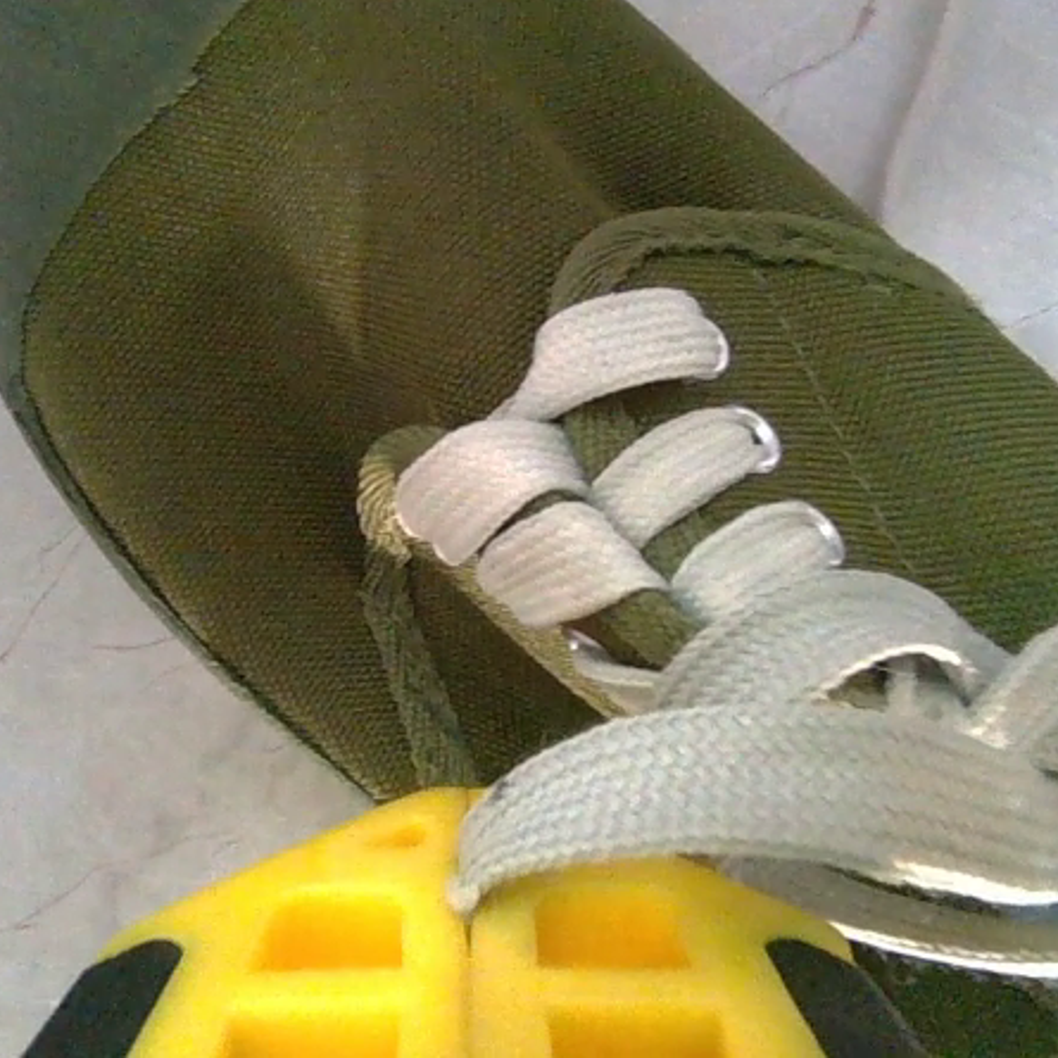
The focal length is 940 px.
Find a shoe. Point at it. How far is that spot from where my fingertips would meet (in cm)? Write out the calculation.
Where the fingertips would meet: at (472, 843), depth ≈ 9.3 cm
Shoe: at (443, 350), depth ≈ 10.6 cm
Forward = object depth - fingertip depth = 10.6 - 9.3 = 1.3 cm
Right of the fingertips ≈ -0.3 cm
Down from the fingertips ≈ -5.1 cm
Straight-line distance = sqrt(forward^2 + right^2 + down^2) = sqrt(1.3^2 + (-0.3)^2 + (-5.1)^2) = 5.3 cm
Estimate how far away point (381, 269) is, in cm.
11.0
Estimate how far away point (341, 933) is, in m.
0.072
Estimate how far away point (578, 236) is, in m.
0.102
